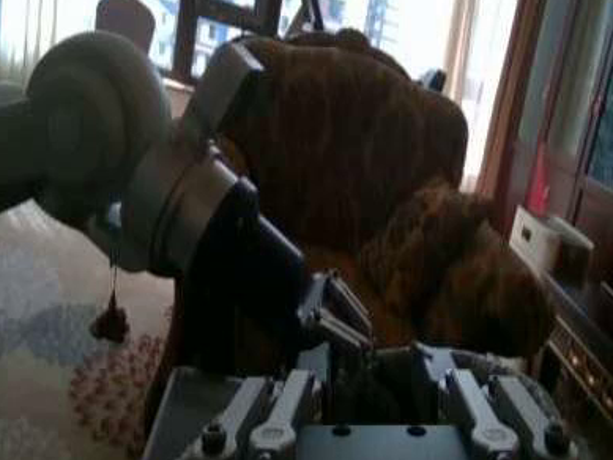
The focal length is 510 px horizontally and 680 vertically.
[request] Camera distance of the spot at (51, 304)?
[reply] 2.08 metres
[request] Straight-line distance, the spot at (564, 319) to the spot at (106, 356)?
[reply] 1.73 metres
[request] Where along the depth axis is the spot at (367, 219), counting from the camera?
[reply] 1.94 metres
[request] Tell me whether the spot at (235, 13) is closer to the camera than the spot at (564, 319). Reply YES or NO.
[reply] NO
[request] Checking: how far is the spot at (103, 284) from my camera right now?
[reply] 2.29 metres
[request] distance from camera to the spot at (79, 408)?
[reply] 1.66 metres
